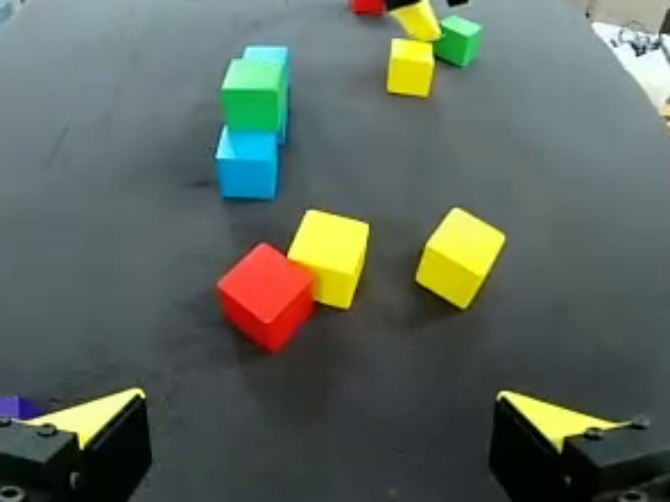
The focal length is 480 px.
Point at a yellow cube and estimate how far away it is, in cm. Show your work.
Position in the image: (465, 247)
Endpoints: (437, 295), (480, 220)
Apparent span = √((480 − 437)² + (295 − 220)²) = 86 px
Physical span ≈ 4.1 cm
Depth = focal length × physical span ÷ apparent span = 480 × 4.1 ÷ 86 = 22.9 cm
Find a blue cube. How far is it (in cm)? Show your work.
Position in the image: (247, 163)
Endpoints: (246, 132), (246, 197)
Apparent span = 197 − 132 = 65 px
Physical span ≈ 3.6 cm
Depth = focal length × physical span ÷ apparent span = 480 × 3.6 ÷ 65 = 26.6 cm
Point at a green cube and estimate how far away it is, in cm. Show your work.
Position in the image: (254, 91)
Endpoints: (222, 96), (284, 96)
Apparent span = 284 − 222 = 62 px
Physical span ≈ 3.2 cm
Depth = focal length × physical span ÷ apparent span = 480 × 3.2 ÷ 62 = 24.8 cm
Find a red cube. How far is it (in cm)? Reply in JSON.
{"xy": [268, 304], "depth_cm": 19.2}
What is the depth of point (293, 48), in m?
0.375
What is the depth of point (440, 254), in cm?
21.1
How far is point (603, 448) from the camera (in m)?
0.064
